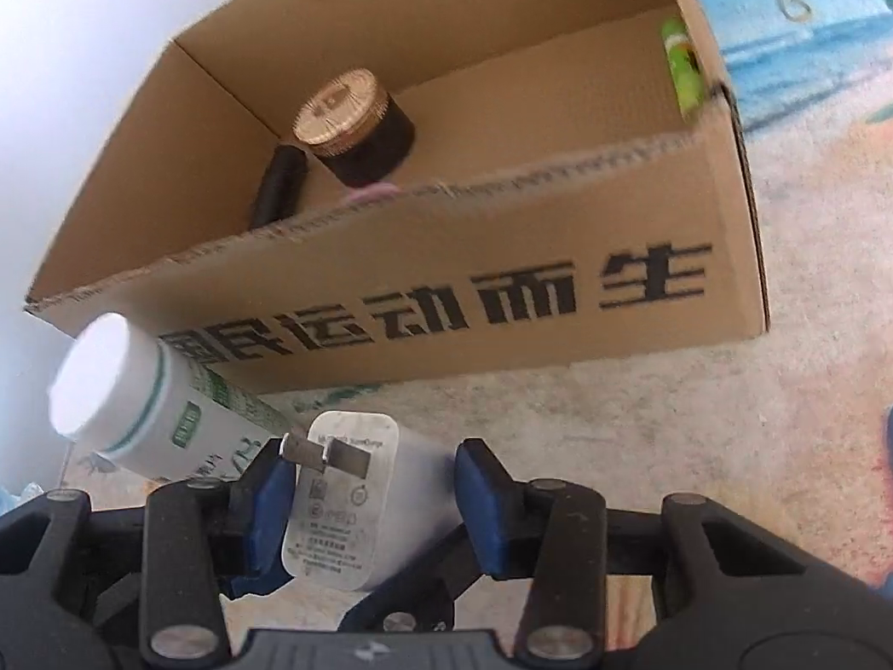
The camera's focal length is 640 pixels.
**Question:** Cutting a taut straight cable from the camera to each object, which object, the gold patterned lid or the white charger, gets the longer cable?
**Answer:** the gold patterned lid

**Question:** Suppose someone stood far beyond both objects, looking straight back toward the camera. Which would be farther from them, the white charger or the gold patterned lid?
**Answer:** the white charger

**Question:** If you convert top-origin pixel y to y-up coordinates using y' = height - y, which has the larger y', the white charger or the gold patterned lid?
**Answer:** the gold patterned lid

